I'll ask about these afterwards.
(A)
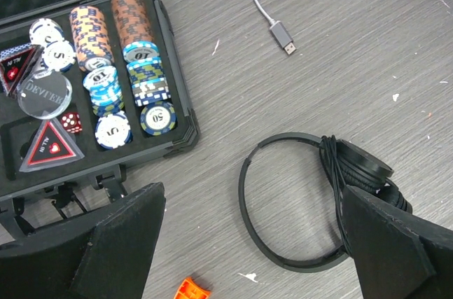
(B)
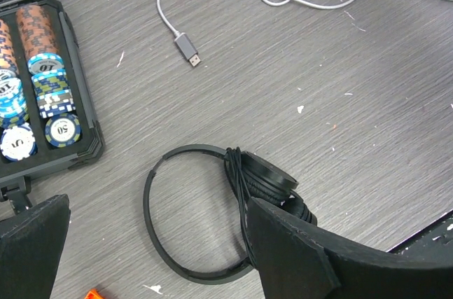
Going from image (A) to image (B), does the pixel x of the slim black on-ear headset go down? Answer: yes
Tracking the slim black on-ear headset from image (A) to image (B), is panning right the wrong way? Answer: yes
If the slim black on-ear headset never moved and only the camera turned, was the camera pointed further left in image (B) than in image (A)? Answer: no
